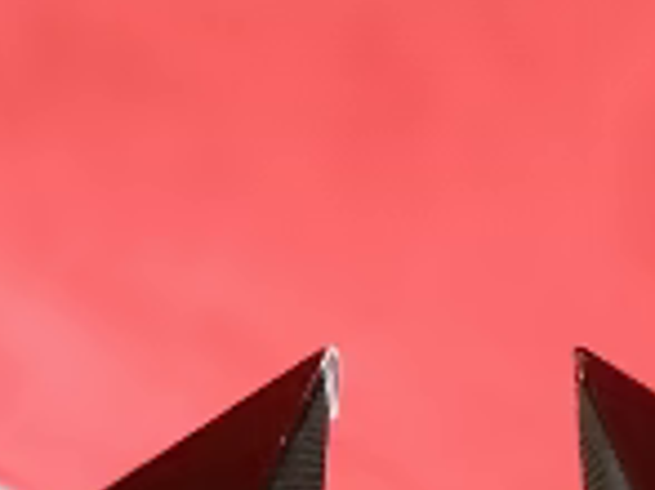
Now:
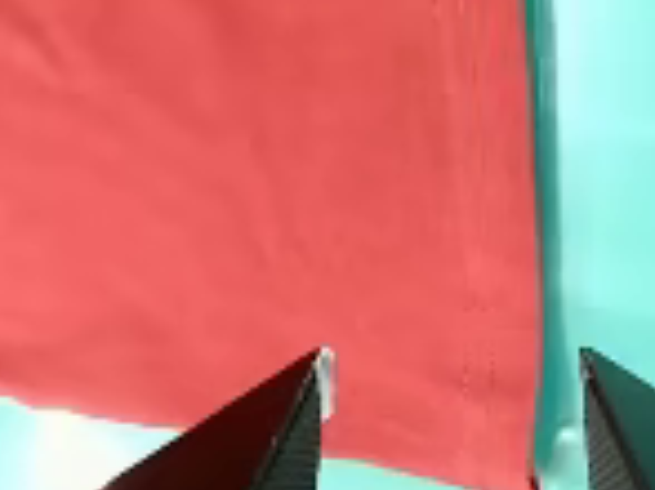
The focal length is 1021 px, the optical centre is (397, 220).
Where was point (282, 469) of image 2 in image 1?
on the gripper
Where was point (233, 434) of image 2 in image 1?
on the gripper
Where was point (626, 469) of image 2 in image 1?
on the gripper
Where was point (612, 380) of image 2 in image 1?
on the gripper
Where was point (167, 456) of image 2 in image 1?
on the gripper
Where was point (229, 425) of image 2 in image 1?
on the gripper
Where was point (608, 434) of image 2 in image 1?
on the gripper
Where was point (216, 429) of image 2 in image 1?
on the gripper
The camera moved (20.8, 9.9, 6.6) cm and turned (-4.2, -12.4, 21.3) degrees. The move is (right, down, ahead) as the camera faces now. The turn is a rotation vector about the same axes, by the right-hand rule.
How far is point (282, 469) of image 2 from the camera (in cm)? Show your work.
Match in image 1: it moves with the camera, so can't triangulate
Depth by eye ≈ 13.2 cm
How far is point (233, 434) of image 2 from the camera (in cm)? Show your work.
Match in image 1: it moves with the camera, so can't triangulate
Depth by eye ≈ 13.0 cm
